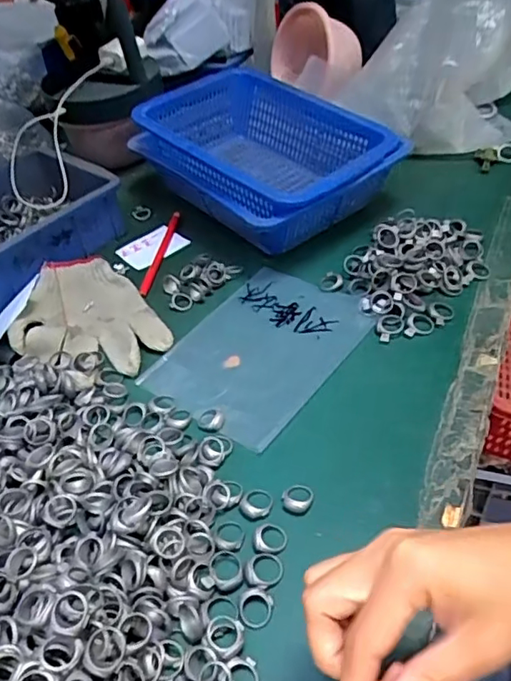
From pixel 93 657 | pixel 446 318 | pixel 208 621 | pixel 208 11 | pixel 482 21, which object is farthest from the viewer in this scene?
pixel 208 11

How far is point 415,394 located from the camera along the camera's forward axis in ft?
1.536

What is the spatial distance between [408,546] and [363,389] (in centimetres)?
24.8

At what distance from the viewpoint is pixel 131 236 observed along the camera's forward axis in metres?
0.729

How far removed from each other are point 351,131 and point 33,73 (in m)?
0.648

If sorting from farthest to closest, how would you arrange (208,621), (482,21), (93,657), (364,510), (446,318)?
(482,21), (446,318), (364,510), (208,621), (93,657)

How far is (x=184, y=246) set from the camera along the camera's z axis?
0.685 metres

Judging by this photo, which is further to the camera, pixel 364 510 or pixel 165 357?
pixel 165 357

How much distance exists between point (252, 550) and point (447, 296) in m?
0.310

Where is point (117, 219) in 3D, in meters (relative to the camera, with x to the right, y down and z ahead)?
(-0.170, -0.150, 0.699)

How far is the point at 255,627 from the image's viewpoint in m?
0.348

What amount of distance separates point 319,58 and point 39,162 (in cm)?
44.8

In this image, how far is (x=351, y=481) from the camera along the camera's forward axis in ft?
1.349

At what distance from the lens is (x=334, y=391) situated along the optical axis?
47.4 centimetres

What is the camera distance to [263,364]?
1.714 ft

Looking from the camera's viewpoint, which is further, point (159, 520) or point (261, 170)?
point (261, 170)

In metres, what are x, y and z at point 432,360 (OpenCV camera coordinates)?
(0.157, 0.018, 0.497)

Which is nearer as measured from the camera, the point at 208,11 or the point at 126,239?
the point at 126,239

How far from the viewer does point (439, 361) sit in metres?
0.495

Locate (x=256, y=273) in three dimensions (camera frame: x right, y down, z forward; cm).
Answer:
(0.2, -7.2, 60.6)

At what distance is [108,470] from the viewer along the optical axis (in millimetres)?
435

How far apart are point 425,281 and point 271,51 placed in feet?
1.977

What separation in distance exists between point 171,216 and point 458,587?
602 millimetres
